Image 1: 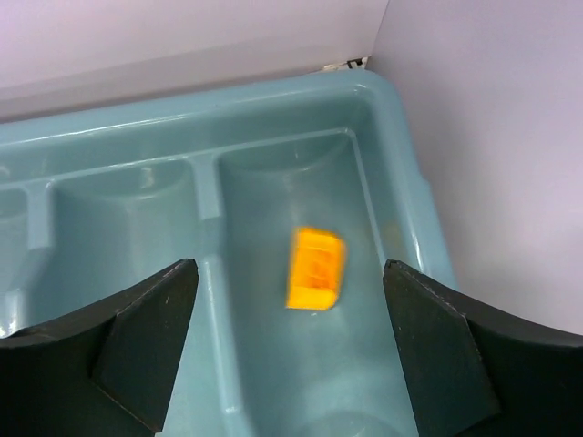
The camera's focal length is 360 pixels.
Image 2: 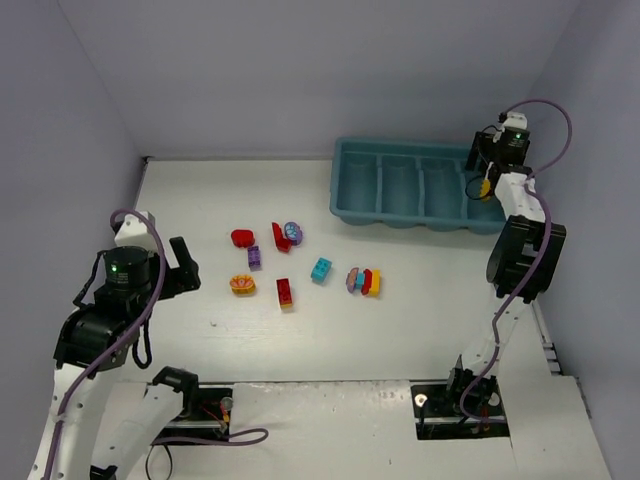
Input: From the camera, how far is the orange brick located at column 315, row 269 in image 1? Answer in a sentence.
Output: From where the picture was taken, the orange brick located at column 315, row 269 in image 1 is about 10.7 inches away.
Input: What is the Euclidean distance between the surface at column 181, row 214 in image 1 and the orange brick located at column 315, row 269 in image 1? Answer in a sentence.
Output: Taking depth into account, the surface at column 181, row 214 in image 1 and the orange brick located at column 315, row 269 in image 1 are 4.7 inches apart.
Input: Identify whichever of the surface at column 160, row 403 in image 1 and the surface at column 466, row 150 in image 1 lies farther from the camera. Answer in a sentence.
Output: Depth comparison of the surface at column 160, row 403 in image 1 and the surface at column 466, row 150 in image 1: the farther is the surface at column 466, row 150 in image 1.
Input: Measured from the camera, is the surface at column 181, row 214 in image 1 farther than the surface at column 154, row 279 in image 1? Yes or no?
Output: Yes.
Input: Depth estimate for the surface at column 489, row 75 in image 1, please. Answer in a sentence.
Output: The depth of the surface at column 489, row 75 in image 1 is 7.2 inches.
